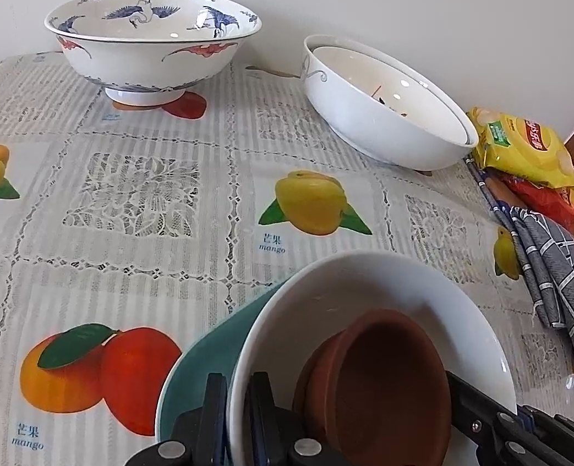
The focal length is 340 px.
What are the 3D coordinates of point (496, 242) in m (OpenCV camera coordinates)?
(0.228, -0.001, 0.317)

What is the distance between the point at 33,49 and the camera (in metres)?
0.281

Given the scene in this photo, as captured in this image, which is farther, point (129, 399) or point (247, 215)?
point (247, 215)

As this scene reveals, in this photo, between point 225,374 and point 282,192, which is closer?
point 225,374

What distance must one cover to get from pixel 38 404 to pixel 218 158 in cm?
19.7

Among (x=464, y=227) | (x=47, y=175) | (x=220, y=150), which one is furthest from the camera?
(x=464, y=227)

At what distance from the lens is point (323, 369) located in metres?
0.091

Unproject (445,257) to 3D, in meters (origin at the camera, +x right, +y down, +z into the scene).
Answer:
(0.137, 0.015, 0.269)

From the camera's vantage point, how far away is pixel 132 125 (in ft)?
0.783

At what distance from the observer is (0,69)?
0.824 feet

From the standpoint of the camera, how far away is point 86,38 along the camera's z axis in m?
0.164

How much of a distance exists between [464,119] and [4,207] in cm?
42.9

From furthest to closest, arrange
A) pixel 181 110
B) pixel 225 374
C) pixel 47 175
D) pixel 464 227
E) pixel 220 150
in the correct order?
pixel 464 227 > pixel 181 110 > pixel 220 150 > pixel 47 175 > pixel 225 374

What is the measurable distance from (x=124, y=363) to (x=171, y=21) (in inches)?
13.01

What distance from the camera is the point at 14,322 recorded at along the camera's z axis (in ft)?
0.408

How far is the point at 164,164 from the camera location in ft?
0.726

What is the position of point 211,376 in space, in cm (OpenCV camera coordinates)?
(-2.3, 4.4, 9.6)

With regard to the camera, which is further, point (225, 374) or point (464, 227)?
point (464, 227)

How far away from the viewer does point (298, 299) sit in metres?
0.110

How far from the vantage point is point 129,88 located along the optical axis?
0.725 ft

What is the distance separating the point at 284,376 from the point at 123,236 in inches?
4.85

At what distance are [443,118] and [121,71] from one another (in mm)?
328

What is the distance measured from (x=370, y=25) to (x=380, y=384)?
41.1cm
